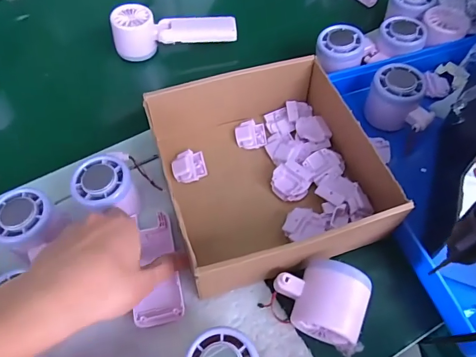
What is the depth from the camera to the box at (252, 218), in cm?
39.8
